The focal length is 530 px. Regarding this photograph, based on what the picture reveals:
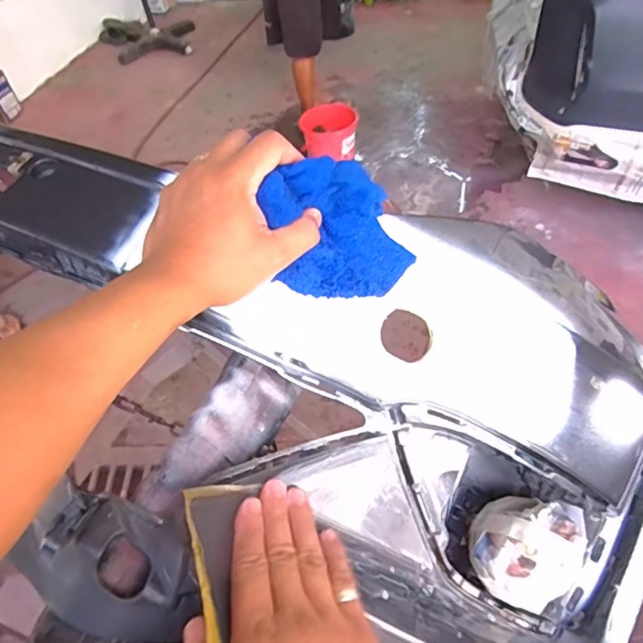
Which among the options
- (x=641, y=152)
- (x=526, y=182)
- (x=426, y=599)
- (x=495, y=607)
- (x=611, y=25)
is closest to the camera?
(x=426, y=599)

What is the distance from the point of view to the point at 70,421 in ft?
0.91

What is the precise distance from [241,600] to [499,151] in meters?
2.54

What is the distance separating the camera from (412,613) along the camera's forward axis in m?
0.38

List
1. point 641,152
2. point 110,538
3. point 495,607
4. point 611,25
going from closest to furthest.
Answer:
point 110,538
point 495,607
point 611,25
point 641,152

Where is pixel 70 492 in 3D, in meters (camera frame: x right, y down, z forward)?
(-0.165, 0.113, 0.348)

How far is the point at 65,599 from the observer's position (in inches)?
12.82

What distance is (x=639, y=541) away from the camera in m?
0.54

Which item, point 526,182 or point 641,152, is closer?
point 641,152

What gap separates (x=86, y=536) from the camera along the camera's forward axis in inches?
12.87

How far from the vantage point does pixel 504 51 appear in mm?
1917

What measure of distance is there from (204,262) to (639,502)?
514 mm

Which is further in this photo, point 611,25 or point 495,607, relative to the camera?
point 611,25

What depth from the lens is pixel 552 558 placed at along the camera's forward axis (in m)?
0.44

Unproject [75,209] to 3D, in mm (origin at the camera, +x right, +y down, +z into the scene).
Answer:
(-269, -122, 577)

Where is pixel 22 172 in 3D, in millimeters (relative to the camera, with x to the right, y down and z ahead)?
(-275, -137, 486)

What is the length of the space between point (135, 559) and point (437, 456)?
24.5 cm

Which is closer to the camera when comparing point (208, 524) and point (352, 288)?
point (208, 524)

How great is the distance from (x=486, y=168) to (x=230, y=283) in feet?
7.38

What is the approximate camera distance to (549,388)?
0.47 meters

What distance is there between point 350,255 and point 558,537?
0.959 ft

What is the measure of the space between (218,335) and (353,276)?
117 mm

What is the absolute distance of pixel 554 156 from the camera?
65.18 inches
